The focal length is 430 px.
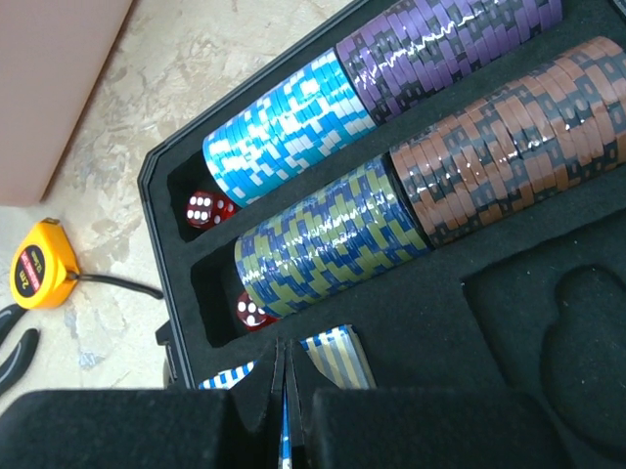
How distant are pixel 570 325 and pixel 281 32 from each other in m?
0.219

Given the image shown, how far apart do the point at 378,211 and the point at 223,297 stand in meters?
0.097

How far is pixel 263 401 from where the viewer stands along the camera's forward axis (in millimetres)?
82

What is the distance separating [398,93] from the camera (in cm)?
15.5

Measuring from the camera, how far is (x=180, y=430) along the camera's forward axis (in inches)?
1.22

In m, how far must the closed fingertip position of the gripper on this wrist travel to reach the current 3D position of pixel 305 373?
0.046

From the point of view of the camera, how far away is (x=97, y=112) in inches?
13.00

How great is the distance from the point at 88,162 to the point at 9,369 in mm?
175

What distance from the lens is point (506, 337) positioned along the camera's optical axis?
0.470 ft

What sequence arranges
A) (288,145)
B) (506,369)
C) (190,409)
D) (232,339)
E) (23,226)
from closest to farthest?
(190,409) < (506,369) < (288,145) < (232,339) < (23,226)

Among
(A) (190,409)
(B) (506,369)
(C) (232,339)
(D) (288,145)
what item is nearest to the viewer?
(A) (190,409)

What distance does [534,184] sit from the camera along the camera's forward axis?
0.424 ft

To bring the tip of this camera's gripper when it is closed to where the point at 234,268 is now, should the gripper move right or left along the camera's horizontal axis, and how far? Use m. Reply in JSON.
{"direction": "left", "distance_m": 0.028}

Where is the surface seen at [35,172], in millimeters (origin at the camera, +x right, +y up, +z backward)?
(-218, 49, -321)

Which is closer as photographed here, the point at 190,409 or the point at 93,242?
the point at 190,409

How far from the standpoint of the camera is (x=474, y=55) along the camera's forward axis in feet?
0.481

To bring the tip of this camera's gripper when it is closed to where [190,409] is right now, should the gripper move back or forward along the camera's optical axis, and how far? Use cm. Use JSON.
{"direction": "back", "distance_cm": 11.3}

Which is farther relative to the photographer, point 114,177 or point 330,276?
point 114,177

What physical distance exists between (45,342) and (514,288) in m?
0.334

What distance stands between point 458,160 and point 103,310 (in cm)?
26.5

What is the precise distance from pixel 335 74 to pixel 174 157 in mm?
99

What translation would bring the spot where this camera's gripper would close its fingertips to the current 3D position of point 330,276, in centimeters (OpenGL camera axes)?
(1.6, 2.3, -0.7)

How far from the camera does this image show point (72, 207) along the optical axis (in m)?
0.327

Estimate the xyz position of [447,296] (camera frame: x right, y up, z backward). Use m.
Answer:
(0.045, -0.021, -0.143)

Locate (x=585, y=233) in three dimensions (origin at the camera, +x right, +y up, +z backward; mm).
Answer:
(87, 0, -139)

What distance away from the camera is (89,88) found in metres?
0.326
